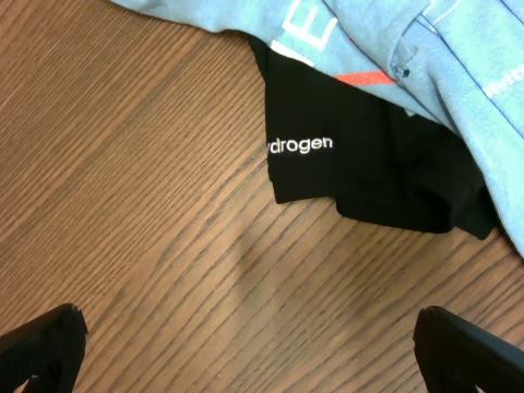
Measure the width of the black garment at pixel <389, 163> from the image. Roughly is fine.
70 millimetres
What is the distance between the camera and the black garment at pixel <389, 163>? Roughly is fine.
212 millimetres
